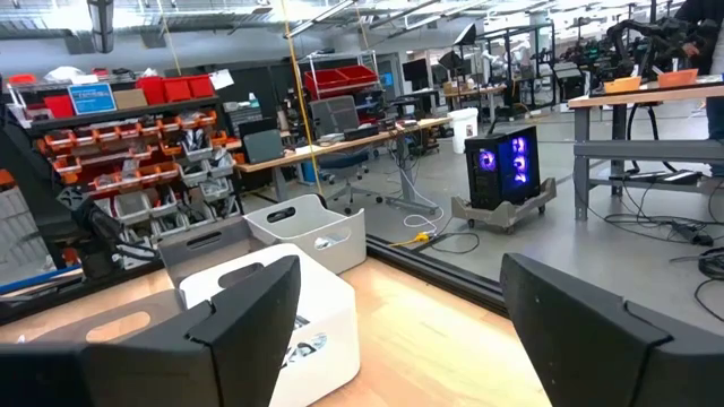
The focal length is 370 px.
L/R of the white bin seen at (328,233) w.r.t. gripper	Left.
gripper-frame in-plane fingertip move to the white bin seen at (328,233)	2.5 inches left, then 6.5 inches down.
